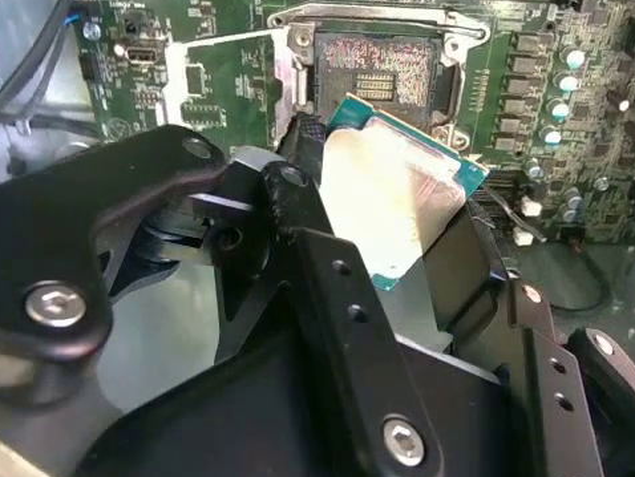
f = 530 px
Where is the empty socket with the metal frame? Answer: The socket is on the circuit board.
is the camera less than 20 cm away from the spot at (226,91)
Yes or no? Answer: No.
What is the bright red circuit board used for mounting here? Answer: The circuit board is green, not red.
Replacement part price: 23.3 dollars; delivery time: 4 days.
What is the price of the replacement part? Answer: 23.3 dollars
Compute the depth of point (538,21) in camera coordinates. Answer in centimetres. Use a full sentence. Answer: The photo places point (538,21) at a depth of 23.1 cm.
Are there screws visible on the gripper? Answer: Yes, there are silver screws on the gripper.
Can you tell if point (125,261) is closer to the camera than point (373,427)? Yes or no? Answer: No.
